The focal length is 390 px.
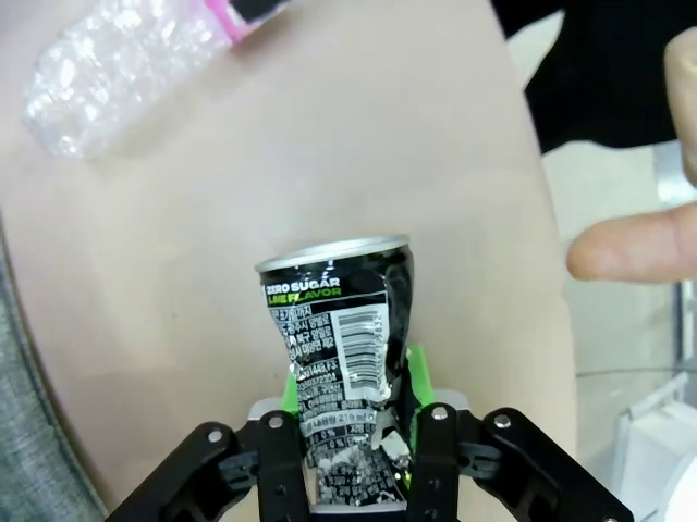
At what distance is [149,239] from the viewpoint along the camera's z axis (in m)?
0.158

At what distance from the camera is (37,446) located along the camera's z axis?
133 millimetres

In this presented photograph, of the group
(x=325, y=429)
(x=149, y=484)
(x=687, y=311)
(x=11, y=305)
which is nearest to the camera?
(x=149, y=484)

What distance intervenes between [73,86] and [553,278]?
0.731 feet

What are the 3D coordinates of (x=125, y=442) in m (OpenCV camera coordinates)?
(-0.111, 0.086, 0.165)

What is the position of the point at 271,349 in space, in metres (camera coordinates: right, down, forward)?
(-0.032, 0.034, 0.167)

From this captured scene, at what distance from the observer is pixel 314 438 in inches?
4.09

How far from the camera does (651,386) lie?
3.808 feet

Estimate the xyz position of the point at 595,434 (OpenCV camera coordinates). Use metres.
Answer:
(0.917, 0.605, 1.175)

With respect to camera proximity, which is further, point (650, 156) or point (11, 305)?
point (650, 156)

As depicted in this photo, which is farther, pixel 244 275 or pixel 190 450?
pixel 244 275

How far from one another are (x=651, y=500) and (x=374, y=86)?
5.897 ft

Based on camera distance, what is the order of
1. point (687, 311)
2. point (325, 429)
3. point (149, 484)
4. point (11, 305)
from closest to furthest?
point (149, 484) → point (325, 429) → point (11, 305) → point (687, 311)

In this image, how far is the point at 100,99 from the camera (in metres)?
0.122

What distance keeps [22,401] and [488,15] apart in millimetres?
295

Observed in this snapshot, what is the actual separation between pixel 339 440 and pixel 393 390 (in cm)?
2.1

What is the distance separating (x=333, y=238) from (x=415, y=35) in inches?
4.05

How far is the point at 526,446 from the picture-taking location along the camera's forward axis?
8.6 centimetres

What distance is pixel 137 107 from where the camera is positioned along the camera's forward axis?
0.463ft

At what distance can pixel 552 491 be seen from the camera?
0.073 meters

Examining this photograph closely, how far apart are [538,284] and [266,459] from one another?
0.479 ft

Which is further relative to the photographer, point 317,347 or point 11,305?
point 11,305

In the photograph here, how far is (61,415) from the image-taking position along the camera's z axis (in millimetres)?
160
